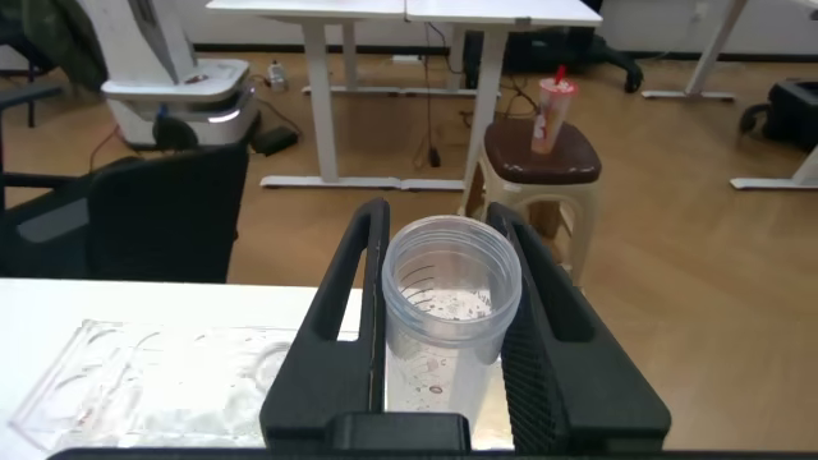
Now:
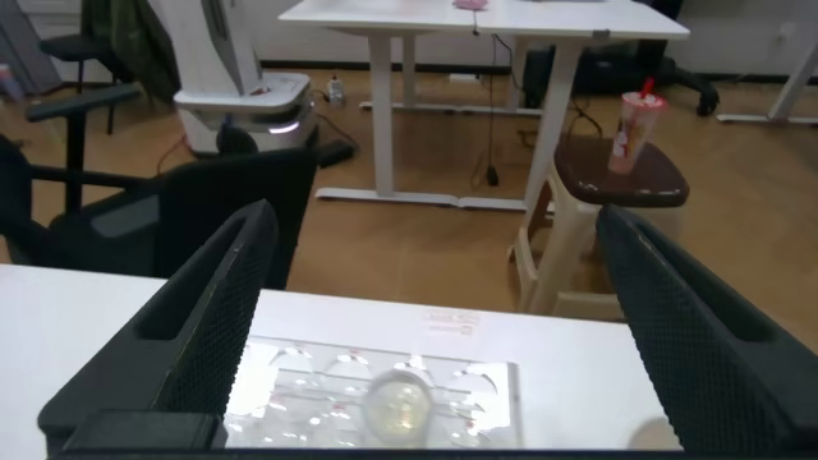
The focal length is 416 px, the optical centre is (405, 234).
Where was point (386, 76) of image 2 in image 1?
[322, 63]
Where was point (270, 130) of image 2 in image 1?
[209, 119]
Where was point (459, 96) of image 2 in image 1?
[402, 78]
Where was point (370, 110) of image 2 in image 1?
[309, 96]
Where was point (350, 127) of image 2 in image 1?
[293, 112]
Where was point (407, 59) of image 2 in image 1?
[347, 42]
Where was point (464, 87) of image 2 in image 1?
[407, 69]
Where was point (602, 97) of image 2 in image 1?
[539, 76]
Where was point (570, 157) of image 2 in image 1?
[498, 140]
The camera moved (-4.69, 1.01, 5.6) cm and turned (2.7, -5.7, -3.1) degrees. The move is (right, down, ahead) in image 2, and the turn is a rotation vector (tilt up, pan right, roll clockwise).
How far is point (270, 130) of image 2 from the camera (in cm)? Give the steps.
Match in image 1: (209, 119)
Lens distortion: small
Corrected for the turn = (209, 119) rotated by (-2.7, 5.7, 3.1) degrees = (265, 135)
Shift in x = 265 - 270 = -5 px, too small to triangulate
Estimated depth ~ 186.1 cm
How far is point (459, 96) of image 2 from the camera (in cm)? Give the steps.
Match in image 1: (402, 78)
Lens distortion: small
Corrected for the turn = (402, 78) rotated by (-2.7, 5.7, 3.1) degrees = (451, 100)
Shift in x = 451 - 459 = -8 px, too small to triangulate
Estimated depth ~ 259.1 cm
